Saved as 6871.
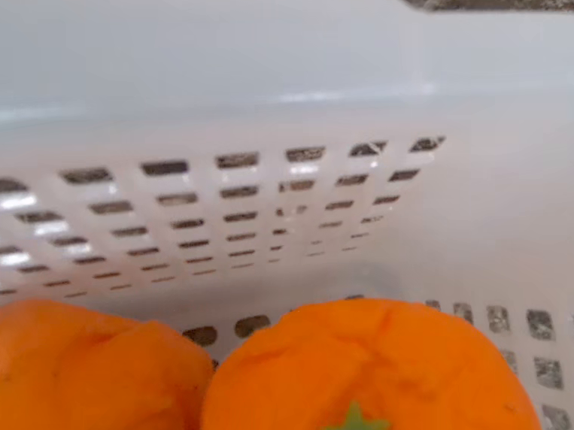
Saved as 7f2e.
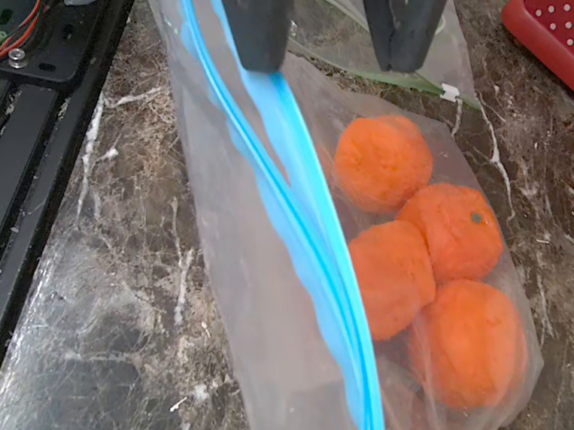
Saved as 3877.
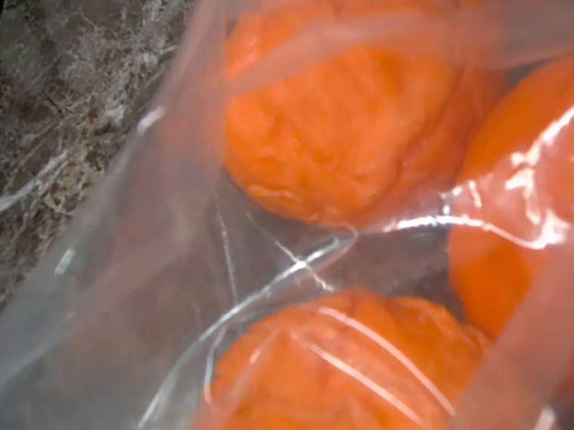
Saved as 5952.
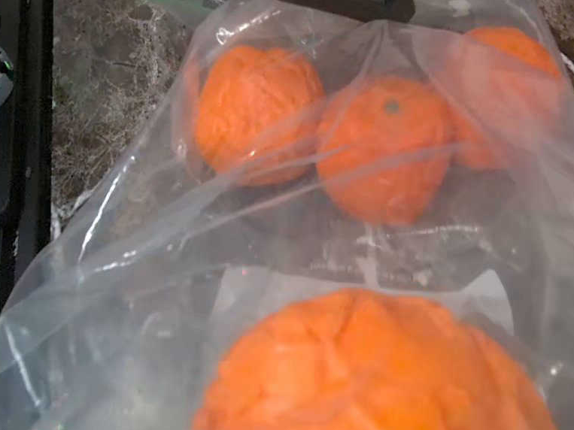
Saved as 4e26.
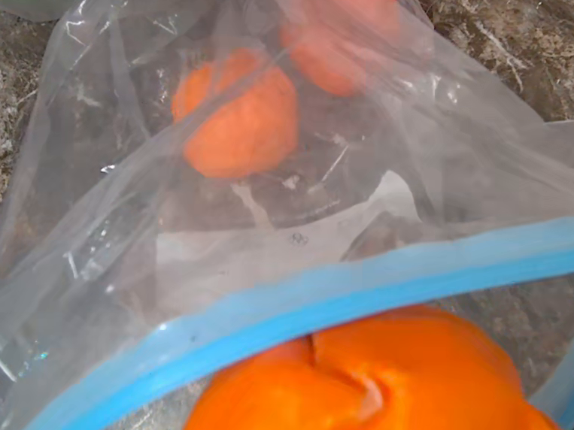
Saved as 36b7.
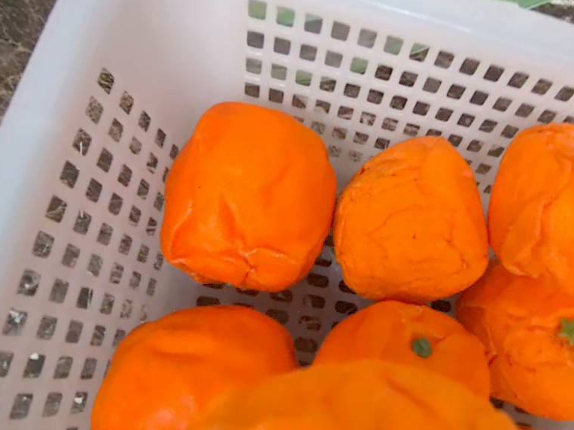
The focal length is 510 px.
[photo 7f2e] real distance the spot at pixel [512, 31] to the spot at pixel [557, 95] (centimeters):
8
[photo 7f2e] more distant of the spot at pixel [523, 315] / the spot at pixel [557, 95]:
spot at pixel [557, 95]
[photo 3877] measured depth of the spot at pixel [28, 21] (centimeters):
23
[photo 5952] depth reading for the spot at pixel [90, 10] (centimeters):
40
